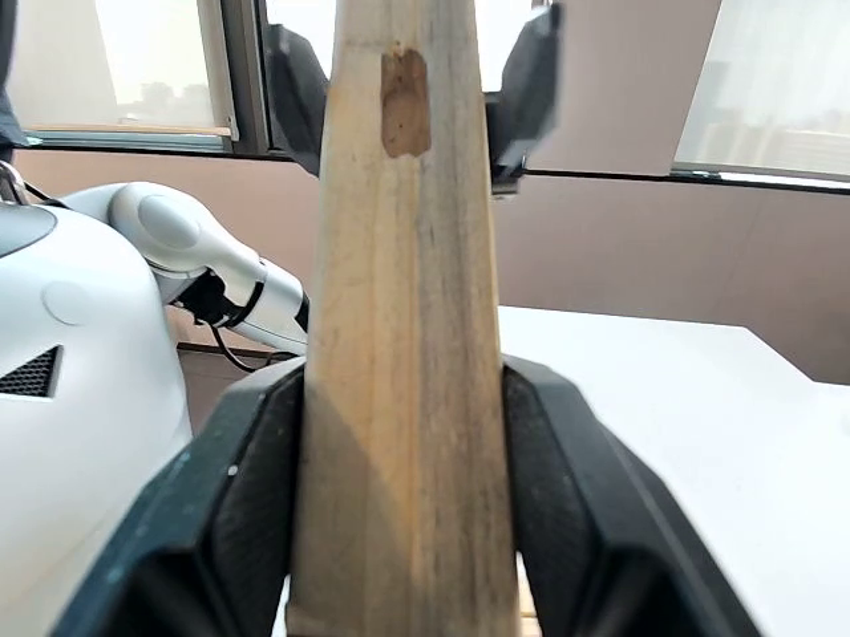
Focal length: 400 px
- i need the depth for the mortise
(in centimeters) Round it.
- ~10 centimetres
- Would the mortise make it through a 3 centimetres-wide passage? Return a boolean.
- true
